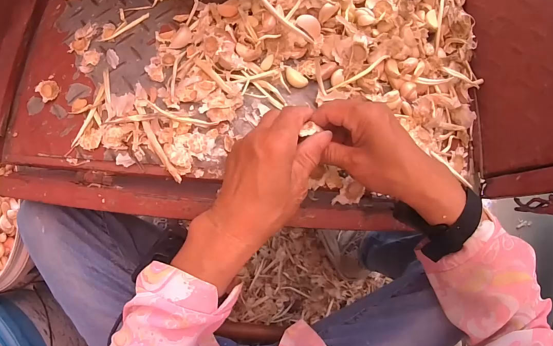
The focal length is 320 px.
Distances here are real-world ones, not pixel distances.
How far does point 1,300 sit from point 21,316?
0.047 metres

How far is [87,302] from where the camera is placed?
30.6 cm

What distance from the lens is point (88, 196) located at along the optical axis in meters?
0.289

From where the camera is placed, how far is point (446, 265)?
257 millimetres

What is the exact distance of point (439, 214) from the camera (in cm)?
23.4

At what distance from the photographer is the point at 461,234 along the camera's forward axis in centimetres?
23.2

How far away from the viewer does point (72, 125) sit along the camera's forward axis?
0.960ft

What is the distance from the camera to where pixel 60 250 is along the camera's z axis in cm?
30.0

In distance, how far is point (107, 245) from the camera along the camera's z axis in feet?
1.165

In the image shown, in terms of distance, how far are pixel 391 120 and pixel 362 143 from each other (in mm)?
32

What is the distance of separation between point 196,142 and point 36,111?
20.4 centimetres

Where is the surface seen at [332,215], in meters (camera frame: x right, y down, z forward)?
(0.063, 0.047, 0.347)

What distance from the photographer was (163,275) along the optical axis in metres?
0.227

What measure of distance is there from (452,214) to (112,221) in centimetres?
40.7

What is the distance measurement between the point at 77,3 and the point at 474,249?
53.3 centimetres

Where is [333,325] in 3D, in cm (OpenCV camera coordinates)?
(8.2, 19.7, 37.6)

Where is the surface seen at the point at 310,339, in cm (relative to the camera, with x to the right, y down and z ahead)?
(5.3, 21.5, 37.3)

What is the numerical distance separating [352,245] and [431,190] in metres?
0.469
